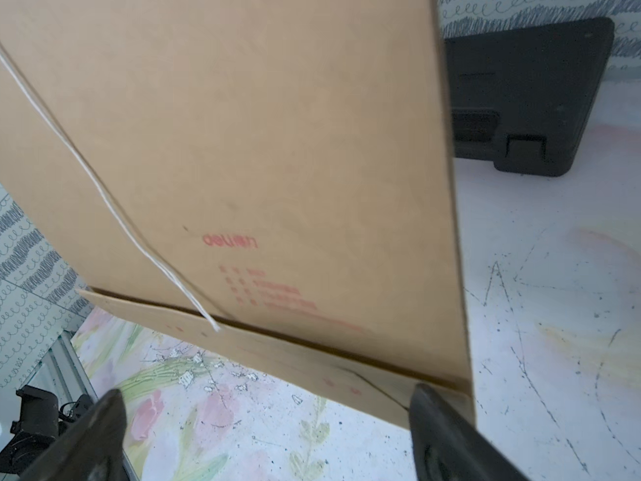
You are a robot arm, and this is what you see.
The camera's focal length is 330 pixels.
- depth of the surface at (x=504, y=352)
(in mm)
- 362 mm.
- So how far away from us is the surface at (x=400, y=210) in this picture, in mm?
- 78 mm.
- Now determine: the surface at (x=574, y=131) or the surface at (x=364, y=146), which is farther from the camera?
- The surface at (x=574, y=131).
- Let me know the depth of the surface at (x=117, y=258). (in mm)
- 167 mm.
